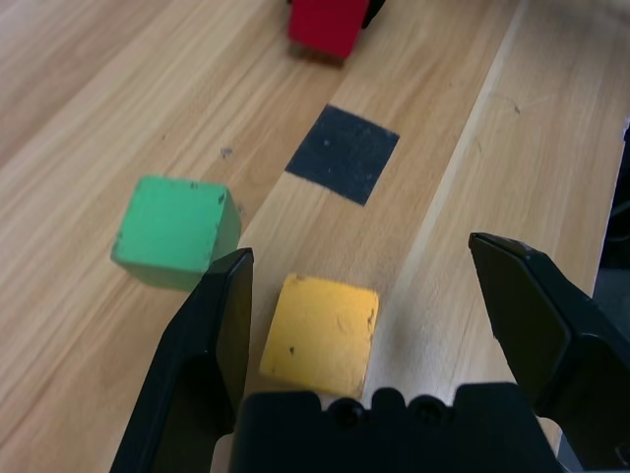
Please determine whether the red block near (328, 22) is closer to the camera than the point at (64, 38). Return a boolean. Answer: True
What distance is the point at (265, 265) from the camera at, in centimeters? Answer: 19.6 cm
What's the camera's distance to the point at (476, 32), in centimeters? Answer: 26.4 cm
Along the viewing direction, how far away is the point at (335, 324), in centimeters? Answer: 14.9 cm
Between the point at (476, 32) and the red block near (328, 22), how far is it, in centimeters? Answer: 11.9 cm
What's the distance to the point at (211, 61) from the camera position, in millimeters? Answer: 246 mm
